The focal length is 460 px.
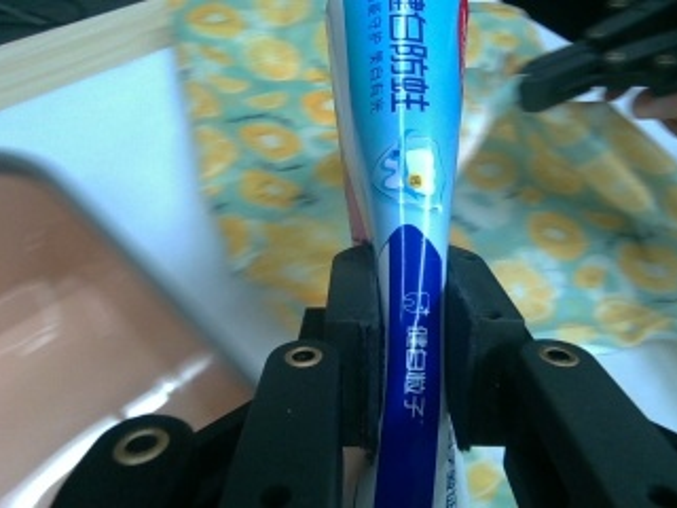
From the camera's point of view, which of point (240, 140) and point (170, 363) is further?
point (240, 140)

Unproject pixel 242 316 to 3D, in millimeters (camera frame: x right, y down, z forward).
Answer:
(-54, 35, 264)

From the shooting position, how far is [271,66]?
0.386 metres

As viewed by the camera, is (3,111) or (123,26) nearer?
(3,111)

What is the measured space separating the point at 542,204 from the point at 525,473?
0.319 metres

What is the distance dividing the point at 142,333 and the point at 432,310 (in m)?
0.202

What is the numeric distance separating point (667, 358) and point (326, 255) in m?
0.236

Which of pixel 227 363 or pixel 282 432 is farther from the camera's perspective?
pixel 227 363

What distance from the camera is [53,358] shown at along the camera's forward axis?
233mm

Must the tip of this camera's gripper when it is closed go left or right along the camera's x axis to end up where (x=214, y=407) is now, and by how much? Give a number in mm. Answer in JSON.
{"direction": "left", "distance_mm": 77}

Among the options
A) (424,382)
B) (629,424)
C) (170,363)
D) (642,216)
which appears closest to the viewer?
(629,424)

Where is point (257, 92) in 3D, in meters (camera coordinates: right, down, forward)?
(-0.064, -0.128, 0.365)

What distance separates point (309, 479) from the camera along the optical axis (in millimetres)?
49

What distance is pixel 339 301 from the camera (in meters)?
0.083

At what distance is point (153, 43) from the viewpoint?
1.262 ft

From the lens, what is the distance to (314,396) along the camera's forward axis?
0.062 m

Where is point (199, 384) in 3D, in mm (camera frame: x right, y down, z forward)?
(-70, 66, 237)

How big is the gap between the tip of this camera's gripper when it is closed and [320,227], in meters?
0.196

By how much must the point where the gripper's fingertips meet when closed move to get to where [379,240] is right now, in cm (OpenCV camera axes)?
(-0.7, -1.0, -2.2)

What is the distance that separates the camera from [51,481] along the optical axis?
0.678 ft

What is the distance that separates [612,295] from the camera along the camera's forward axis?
12.32 inches

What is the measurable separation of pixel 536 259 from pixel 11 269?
314 millimetres

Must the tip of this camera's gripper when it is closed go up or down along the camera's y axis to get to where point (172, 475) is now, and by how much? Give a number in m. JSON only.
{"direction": "down", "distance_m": 0.018}

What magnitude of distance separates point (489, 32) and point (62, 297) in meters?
0.421

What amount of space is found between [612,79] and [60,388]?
31.6 centimetres

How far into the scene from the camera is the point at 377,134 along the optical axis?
91 millimetres

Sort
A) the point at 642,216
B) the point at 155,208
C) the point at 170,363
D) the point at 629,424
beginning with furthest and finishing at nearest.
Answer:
the point at 642,216, the point at 155,208, the point at 170,363, the point at 629,424
